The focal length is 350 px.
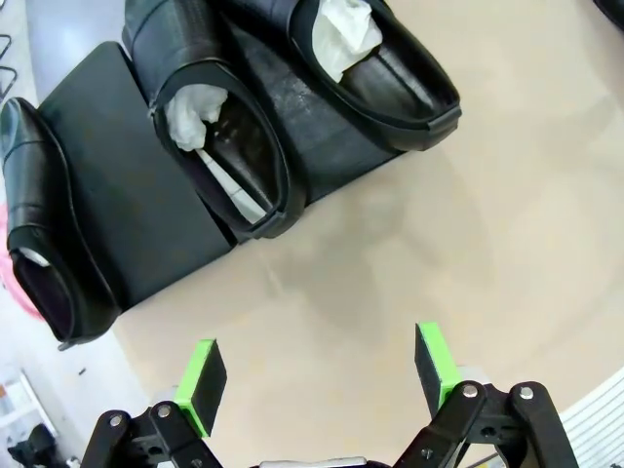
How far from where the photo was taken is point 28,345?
1.597m

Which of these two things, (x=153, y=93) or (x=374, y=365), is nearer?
(x=153, y=93)

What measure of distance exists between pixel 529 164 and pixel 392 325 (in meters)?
0.234

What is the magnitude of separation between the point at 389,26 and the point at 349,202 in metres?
0.195

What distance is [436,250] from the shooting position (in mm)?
356

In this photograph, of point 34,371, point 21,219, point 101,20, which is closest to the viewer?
point 21,219

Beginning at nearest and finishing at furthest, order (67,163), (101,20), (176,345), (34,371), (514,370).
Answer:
(67,163)
(514,370)
(176,345)
(101,20)
(34,371)

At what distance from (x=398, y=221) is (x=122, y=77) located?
1.024 feet

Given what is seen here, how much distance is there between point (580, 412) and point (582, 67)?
1.480 ft

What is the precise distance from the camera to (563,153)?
0.324 meters

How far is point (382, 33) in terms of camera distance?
208 mm

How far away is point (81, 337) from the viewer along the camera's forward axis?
10.50 inches

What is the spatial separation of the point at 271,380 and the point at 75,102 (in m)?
0.378

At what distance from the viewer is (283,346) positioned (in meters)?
0.388

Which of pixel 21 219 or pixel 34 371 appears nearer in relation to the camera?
pixel 21 219

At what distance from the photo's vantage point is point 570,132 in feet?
1.049

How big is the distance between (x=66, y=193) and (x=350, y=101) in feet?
0.957

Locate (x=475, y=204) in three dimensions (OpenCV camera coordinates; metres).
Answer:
(0.169, -0.038, 0.346)

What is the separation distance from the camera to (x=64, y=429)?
160.7 cm

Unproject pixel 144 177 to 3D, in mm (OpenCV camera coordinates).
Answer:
(-161, -59, 307)

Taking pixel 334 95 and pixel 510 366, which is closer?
pixel 334 95

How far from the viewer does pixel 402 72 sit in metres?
0.235

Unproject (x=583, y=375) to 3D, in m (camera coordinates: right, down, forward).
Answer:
(0.343, 0.174, 0.335)
